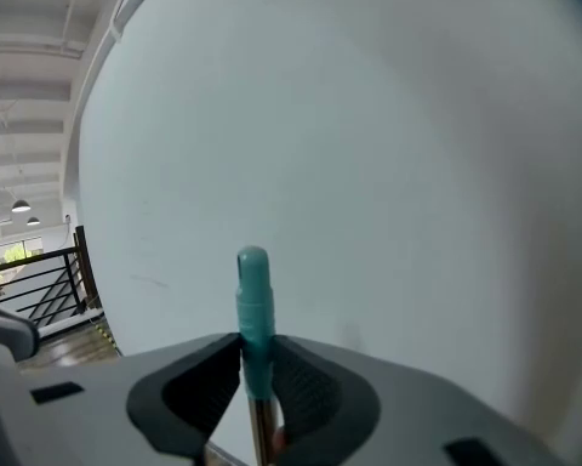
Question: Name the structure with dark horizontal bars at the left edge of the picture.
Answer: a railing

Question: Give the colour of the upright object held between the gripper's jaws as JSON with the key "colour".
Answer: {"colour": "teal"}

Question: Depth to the spot at pixel (92, 312), please. I need it in mm. Just the number.
Answer: 1519

Question: depth from camera for the point @ (252, 306)
I need it in mm. Just the number.
Answer: 101

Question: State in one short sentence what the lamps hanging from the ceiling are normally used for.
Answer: They are used to light up the room.

